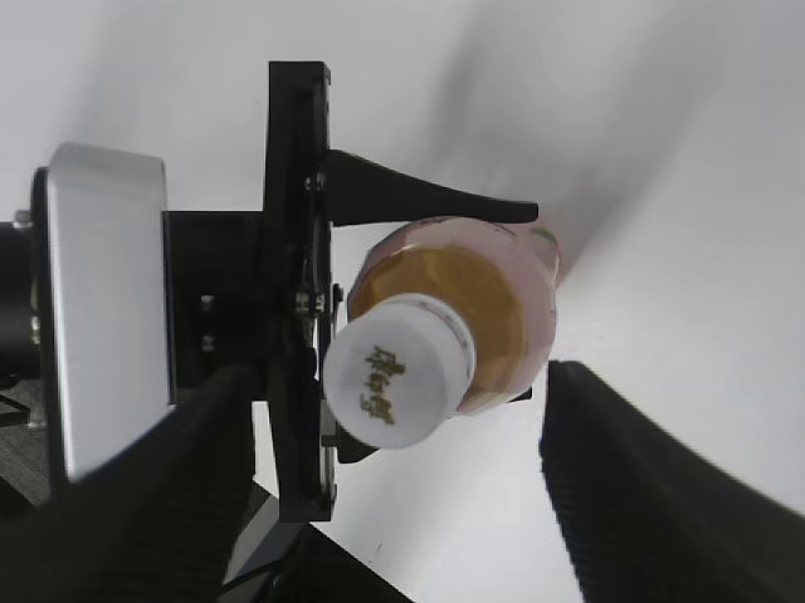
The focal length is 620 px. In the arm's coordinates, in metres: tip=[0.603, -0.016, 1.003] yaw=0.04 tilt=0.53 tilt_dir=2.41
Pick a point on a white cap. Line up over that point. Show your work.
White cap: pixel (400, 363)
Where the gripper would land: (399, 408)
Error right in the picture ≈ 0.001 m
Error up in the picture ≈ 0.009 m
Picture right, in the arm's axes = (cos(yaw), sin(yaw)) = (cos(0.04), sin(0.04)) = (0.999, 0.040)
Picture up, in the arm's axes = (-sin(yaw), cos(yaw)) = (-0.040, 0.999)
Move = error right × picture right + error up × picture up = 0.001 × (0.999, 0.040) + 0.009 × (-0.040, 0.999) = (0.001, 0.009) m
Goal = tip + move = (0.603, -0.016) + (0.001, 0.009) = (0.604, -0.007) m
Distance to move = √(0.001² + 0.009²) = 0.009 m
Lined up before the move (within 0.02 m)? 0.009 < 0.02, so yes
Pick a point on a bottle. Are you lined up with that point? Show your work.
Bottle: pixel (448, 333)
Where the gripper would land: (399, 408)
Error right in the picture ≈ 0.008 m
Error up in the picture ≈ 0.014 m
Picture right, in the arm's axes = (cos(yaw), sin(yaw)) = (cos(0.04), sin(0.04)) = (0.999, 0.040)
Picture up, in the arm's axes = (-sin(yaw), cos(yaw)) = (-0.040, 0.999)
Move = error right × picture right + error up × picture up = 0.008 × (0.999, 0.040) + 0.014 × (-0.040, 0.999) = (0.007, 0.014) m
Goal = tip + move = (0.603, -0.016) + (0.007, 0.014) = (0.610, -0.002) m
Distance to move = √(0.007² + 0.014²) = 0.016 m
Lined up (within 0.02 m)? 0.016 < 0.02, so yes
